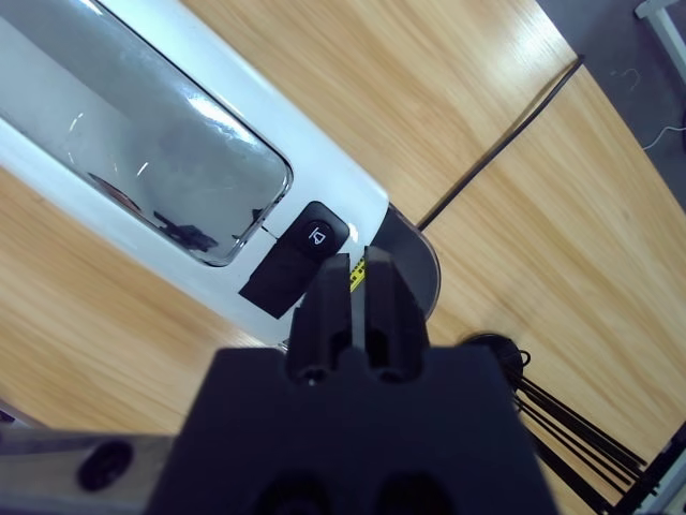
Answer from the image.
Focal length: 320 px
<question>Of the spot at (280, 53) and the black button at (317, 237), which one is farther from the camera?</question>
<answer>That's the spot at (280, 53).</answer>
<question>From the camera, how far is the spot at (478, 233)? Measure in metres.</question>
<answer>0.378 m or so.</answer>
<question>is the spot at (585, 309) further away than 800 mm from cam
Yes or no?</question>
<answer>No.</answer>
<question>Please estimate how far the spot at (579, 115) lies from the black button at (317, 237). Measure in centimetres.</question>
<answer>That's roughly 41.6 cm.</answer>
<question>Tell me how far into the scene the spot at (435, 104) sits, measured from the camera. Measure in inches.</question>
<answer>Close to 13.4 in.</answer>
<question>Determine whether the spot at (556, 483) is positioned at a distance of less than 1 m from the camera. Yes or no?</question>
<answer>Yes.</answer>
